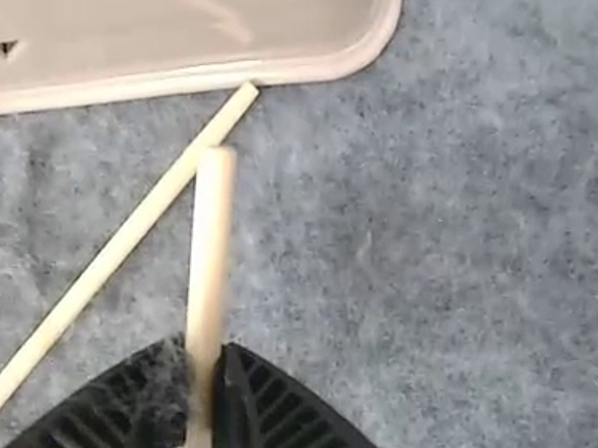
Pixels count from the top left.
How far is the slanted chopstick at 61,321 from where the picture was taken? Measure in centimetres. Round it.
18 cm.
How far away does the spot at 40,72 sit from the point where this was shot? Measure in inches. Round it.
7 in.
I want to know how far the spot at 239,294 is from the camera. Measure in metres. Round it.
0.18 m.
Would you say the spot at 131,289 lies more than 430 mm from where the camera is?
No.
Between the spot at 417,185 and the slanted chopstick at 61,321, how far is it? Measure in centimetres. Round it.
10 cm.
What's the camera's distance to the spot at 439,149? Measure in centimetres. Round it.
17 cm.
